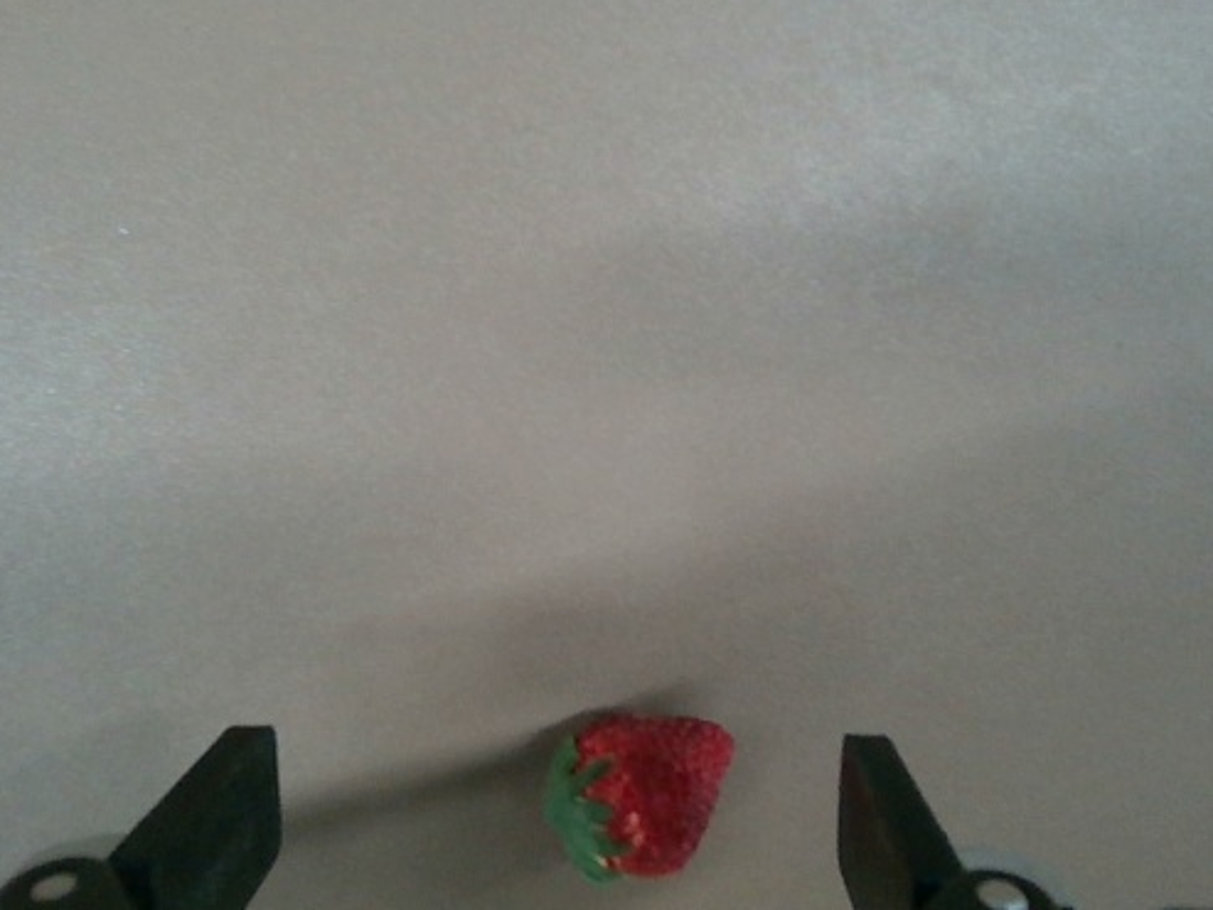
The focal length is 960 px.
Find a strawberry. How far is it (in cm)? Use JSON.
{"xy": [645, 795], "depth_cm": 17.8}
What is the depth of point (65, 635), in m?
0.18
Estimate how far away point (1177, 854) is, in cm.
21.4
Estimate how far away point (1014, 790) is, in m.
0.21
